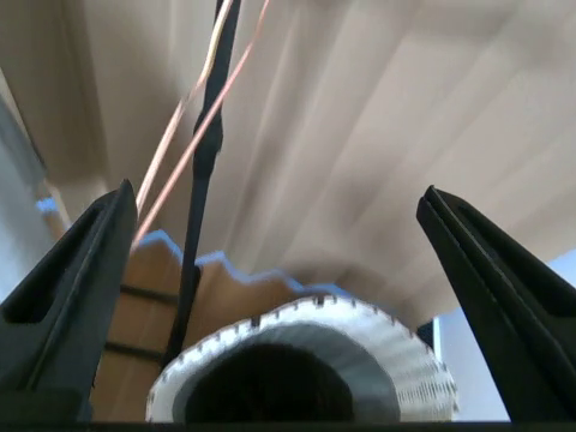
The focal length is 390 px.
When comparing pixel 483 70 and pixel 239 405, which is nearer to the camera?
pixel 483 70

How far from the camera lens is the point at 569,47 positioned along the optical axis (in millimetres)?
557

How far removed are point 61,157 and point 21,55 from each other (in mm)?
296

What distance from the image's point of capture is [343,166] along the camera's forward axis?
81.6 centimetres

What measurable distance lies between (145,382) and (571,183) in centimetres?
101.7

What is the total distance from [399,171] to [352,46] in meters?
0.287

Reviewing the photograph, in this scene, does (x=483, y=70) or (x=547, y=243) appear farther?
(x=547, y=243)

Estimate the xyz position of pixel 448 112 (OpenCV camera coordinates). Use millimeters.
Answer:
(265, -173, 675)

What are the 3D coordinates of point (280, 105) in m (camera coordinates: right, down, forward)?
(-0.015, -0.198, 0.701)

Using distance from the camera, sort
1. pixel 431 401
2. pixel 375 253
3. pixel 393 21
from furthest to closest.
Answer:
pixel 375 253
pixel 431 401
pixel 393 21

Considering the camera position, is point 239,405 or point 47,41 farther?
point 239,405

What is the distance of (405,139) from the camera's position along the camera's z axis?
29.06 inches

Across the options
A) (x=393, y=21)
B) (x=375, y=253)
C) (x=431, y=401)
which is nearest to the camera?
(x=393, y=21)

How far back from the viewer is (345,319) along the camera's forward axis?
2.618 feet

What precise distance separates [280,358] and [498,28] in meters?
0.818

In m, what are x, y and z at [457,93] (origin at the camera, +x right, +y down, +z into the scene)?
(0.268, -0.195, 0.644)

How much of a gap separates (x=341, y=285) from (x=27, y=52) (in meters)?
1.009

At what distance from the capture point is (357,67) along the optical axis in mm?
628

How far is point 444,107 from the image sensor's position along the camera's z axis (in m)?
0.669

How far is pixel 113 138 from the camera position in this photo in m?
0.780

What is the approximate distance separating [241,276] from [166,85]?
66.9 centimetres

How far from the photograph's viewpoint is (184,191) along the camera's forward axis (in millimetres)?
978

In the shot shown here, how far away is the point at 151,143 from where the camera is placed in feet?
2.669
